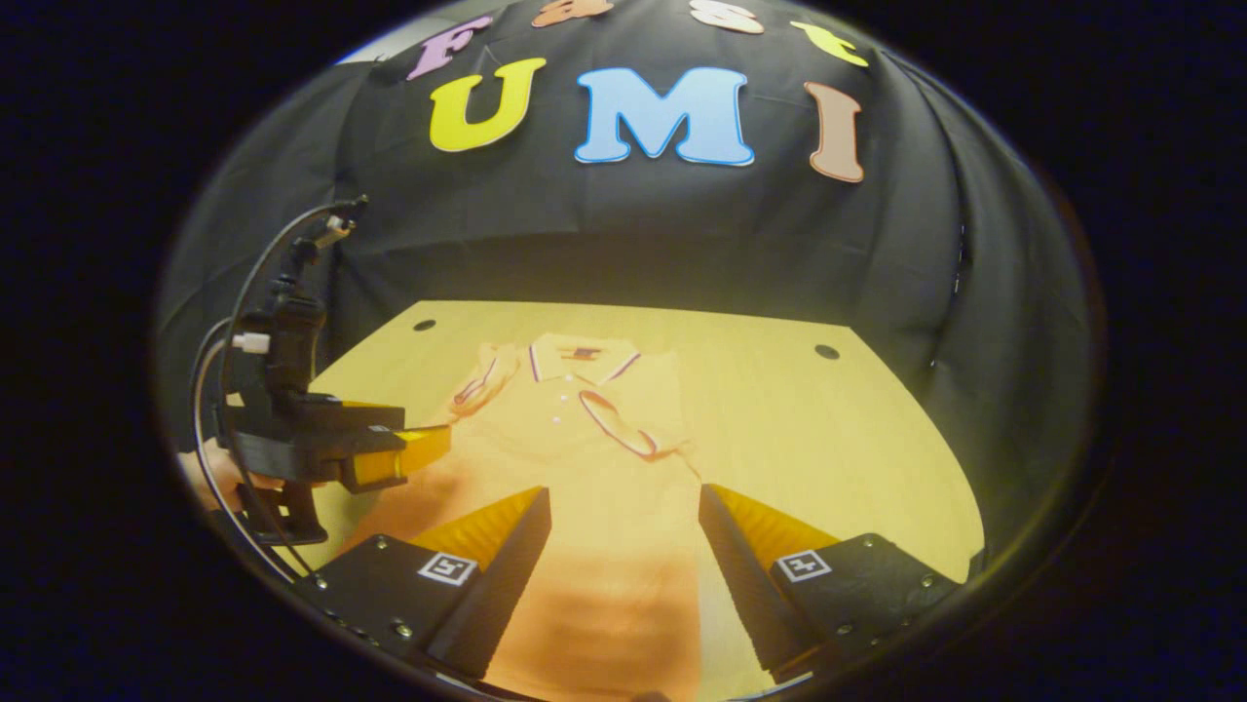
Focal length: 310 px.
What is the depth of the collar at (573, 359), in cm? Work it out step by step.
Actual span: about 15.7 cm
Opposite edges: (530, 356), (631, 363)
Span in the image = sqrt((631 - 530)^2 + (363 - 356)^2) = 101 px
Distance from the camera = focal length * actual span / span in the image = 310 * 15.7 / 101 = 48.2 cm
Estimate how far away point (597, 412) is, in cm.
36.7
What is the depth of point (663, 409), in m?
0.373
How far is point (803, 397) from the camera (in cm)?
40.3
